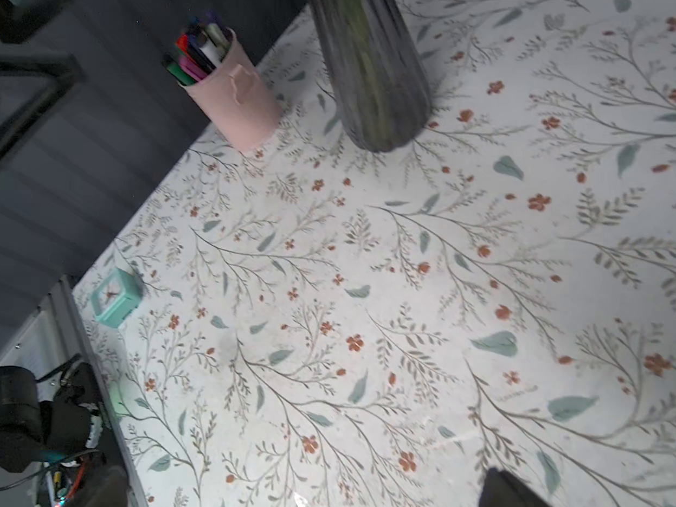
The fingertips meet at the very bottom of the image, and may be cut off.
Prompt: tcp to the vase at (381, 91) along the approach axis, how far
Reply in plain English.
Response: Along the gripper's pointing direction, the vase at (381, 91) lies ahead of the fingertips by 13.5 in.

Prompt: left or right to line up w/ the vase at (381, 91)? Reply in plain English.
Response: The vase at (381, 91) is positioned to the gripper's right.

